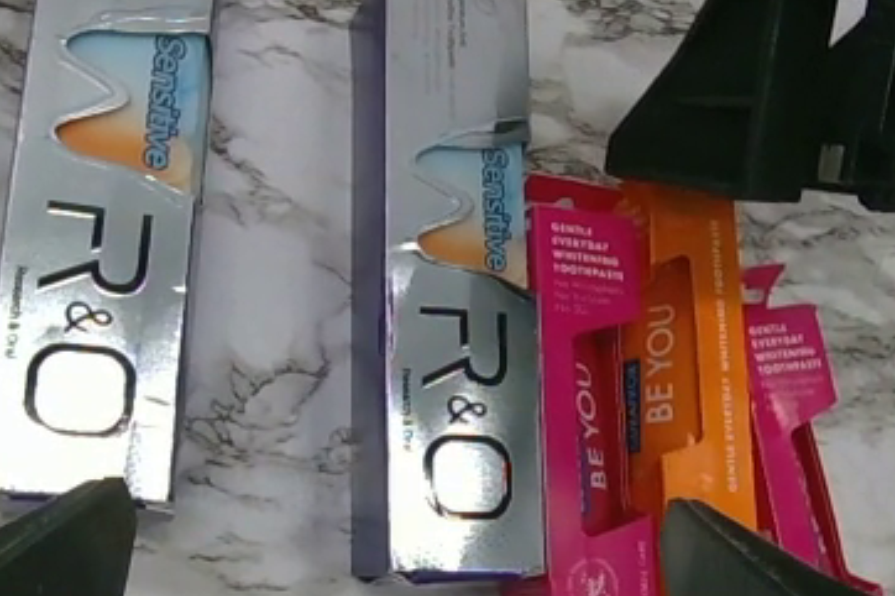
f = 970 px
1. If only the right half of the picture were kept, would the silver carton seen at (112, 134) be cropped out?
yes
2. If the silver carton seen at (112, 134) slid sideways at a constant speed, which way, left or right, would get it out of the photo later?
right
